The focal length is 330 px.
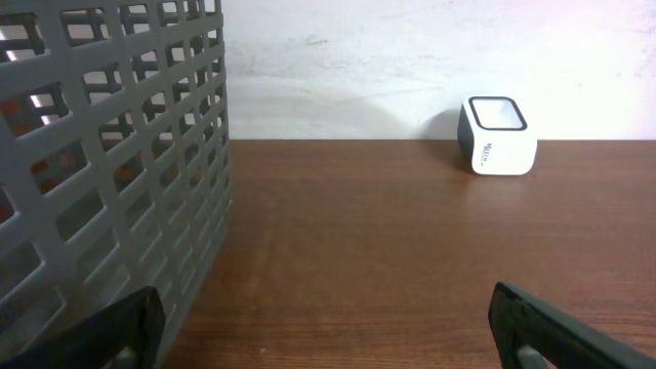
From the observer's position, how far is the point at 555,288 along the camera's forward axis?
315mm

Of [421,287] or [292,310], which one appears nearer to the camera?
[292,310]

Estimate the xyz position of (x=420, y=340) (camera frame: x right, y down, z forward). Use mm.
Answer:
(76, 127, 270)

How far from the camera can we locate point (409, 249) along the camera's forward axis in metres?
0.36

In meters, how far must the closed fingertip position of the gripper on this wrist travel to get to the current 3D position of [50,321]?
0.12

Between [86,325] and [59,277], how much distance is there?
8.6 cm

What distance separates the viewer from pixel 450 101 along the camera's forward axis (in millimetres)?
594

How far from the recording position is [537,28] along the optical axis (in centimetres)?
52.5

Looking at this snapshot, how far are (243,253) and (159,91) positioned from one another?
209mm

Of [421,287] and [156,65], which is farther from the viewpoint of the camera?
[421,287]

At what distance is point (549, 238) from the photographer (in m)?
0.38

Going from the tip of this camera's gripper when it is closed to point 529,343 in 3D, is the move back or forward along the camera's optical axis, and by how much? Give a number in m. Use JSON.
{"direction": "back", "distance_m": 0.018}

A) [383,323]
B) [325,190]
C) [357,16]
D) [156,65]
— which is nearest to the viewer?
[156,65]

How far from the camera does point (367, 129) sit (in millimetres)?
627

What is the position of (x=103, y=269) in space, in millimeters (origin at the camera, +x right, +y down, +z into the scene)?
(-108, 40, 158)

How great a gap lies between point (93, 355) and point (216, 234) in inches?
11.03

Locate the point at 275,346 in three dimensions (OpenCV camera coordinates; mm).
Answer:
(-43, 130, 267)

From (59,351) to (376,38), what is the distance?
0.57m

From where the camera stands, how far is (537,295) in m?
0.31

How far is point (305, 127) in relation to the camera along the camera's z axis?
631mm

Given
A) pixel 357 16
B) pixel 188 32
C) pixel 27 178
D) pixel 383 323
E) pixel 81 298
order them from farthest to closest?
pixel 357 16 → pixel 383 323 → pixel 188 32 → pixel 81 298 → pixel 27 178

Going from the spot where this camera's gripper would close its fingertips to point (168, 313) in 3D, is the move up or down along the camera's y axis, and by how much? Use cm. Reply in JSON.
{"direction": "down", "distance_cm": 5.8}

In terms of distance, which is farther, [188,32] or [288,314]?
[288,314]

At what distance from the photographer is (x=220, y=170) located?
0.33 meters

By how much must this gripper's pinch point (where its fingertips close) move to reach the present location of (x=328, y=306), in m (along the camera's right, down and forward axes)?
(0.001, 0.076, 0.205)

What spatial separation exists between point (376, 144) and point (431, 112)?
0.12 meters

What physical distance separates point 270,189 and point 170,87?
27.4 cm
